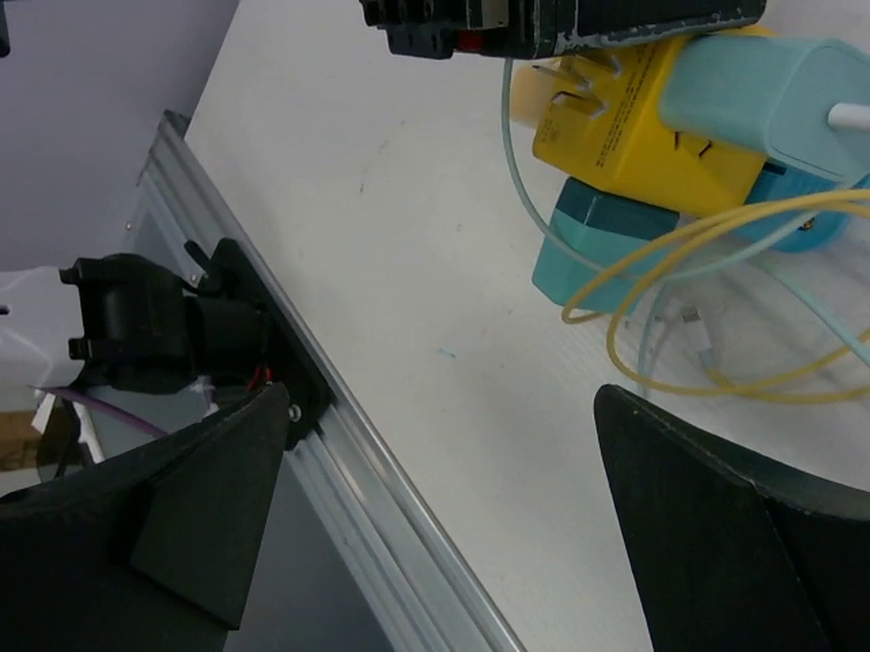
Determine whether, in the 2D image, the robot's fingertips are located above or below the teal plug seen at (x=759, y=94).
below
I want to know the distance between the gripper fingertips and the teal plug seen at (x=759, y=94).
11.1 cm
